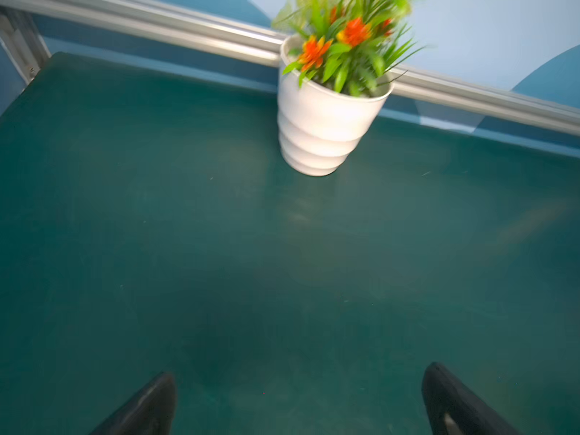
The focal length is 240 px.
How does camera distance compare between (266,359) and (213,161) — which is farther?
(213,161)

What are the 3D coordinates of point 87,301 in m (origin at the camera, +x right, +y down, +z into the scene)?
(-0.172, 0.067, 0.205)

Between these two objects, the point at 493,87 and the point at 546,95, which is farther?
the point at 546,95

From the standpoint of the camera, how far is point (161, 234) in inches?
9.95

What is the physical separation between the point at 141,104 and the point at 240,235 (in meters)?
0.24

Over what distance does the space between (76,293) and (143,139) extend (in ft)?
0.62

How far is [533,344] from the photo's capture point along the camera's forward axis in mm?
267

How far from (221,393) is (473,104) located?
1.718 feet

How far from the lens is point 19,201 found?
24.4cm

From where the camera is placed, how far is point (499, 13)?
380 millimetres

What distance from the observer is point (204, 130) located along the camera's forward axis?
35.3cm

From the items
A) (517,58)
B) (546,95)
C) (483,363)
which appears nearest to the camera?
(483,363)

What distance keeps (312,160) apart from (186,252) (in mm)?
181

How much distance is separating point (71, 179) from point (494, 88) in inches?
24.19

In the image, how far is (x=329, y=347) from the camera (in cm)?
22.1

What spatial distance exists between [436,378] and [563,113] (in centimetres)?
60.6

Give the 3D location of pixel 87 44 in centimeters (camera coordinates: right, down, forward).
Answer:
(-28.6, -22.8, 37.7)

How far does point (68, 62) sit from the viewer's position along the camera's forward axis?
1.227 feet

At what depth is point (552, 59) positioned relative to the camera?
0.42m

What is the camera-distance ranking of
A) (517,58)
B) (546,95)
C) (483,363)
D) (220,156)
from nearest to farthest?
(483,363) < (220,156) < (517,58) < (546,95)

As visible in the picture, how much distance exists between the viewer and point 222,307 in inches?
8.77

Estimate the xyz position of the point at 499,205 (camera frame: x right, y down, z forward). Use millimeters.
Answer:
(345, -17, 399)

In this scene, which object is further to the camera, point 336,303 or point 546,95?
point 546,95
